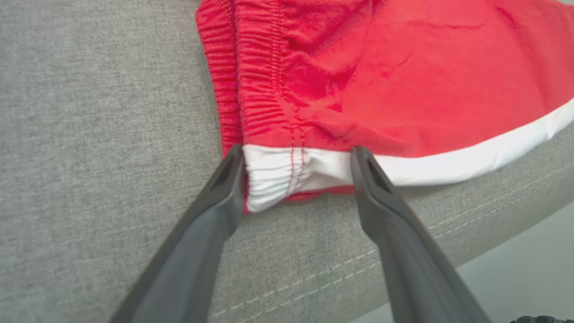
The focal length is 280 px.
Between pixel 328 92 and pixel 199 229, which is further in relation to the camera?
pixel 328 92

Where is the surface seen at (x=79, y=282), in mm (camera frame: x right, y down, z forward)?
(-67, 39, 91)

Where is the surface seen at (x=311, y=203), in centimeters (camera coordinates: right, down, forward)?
(1.0, 1.8, 12.0)

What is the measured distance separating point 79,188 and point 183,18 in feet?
0.281

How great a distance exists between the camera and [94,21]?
0.376 ft

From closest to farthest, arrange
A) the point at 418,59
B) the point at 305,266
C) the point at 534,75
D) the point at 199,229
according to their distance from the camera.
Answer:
1. the point at 199,229
2. the point at 305,266
3. the point at 418,59
4. the point at 534,75

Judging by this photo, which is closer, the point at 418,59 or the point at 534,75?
the point at 418,59

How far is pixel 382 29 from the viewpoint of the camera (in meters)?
0.154

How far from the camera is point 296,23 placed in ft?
0.344

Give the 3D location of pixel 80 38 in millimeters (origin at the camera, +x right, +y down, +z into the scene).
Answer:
(-86, -51, 110)

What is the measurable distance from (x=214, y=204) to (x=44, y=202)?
6.3cm

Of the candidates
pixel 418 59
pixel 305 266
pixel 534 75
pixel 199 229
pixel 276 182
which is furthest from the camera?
pixel 534 75

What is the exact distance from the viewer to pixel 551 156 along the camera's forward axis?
0.595 feet

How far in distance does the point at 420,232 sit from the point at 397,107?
0.281ft

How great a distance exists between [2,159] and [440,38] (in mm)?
221

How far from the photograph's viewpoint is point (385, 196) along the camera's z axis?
0.266 feet

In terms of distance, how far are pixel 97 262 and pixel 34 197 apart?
1.19 inches

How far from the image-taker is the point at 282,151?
0.093 meters

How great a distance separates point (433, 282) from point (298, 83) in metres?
0.080

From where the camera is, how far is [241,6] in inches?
3.89

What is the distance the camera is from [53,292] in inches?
3.49

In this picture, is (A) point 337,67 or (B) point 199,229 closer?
(B) point 199,229

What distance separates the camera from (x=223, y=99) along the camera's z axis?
10.8cm
